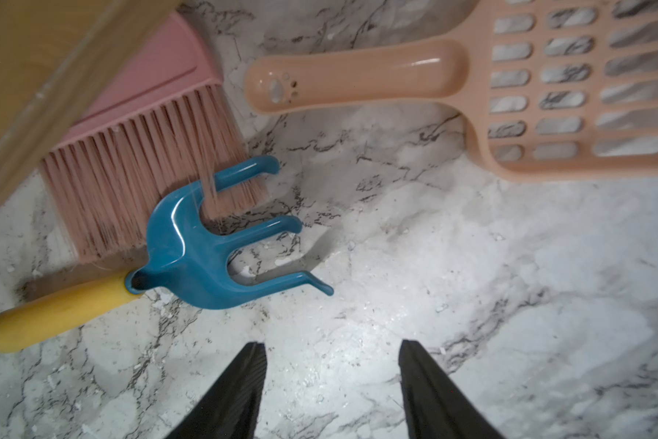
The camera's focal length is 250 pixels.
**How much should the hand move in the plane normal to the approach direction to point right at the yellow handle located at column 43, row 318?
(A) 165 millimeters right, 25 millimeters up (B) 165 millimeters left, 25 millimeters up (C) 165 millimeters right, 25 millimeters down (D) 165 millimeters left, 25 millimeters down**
(D) 165 millimeters left, 25 millimeters down

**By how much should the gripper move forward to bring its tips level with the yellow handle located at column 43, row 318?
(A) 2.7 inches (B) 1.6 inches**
(B) 1.6 inches

